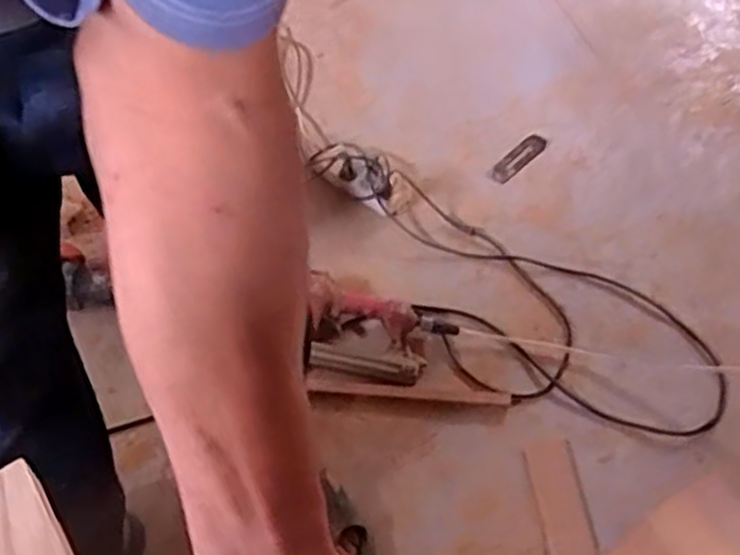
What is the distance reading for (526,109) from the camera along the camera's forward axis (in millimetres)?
1698

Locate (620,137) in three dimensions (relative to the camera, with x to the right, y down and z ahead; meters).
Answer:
(0.540, -0.302, 1.653)

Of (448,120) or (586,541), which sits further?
(448,120)

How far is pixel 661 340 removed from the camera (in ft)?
4.198

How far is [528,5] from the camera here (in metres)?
2.028

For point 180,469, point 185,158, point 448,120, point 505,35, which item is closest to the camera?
point 185,158

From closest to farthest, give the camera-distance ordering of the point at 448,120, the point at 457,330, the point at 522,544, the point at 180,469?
the point at 180,469 → the point at 522,544 → the point at 457,330 → the point at 448,120

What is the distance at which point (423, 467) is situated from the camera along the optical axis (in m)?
1.114

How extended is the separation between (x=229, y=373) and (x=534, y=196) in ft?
4.152

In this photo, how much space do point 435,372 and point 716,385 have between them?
0.441 meters

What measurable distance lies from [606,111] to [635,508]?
951mm

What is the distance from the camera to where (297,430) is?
35.9 centimetres

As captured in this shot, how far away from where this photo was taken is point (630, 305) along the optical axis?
1333mm

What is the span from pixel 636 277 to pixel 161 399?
1221mm

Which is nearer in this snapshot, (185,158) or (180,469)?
(185,158)

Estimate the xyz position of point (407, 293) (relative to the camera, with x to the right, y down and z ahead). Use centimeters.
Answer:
(6.5, 2.9, 133.5)

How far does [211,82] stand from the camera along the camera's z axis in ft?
0.999

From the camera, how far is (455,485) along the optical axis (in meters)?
1.099

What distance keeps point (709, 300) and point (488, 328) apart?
413mm

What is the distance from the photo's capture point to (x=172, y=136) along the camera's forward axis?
1.023ft

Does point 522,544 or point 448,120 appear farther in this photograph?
point 448,120

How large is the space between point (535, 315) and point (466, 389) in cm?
21.6

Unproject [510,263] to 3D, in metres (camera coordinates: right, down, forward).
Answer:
(0.257, -0.027, 1.402)
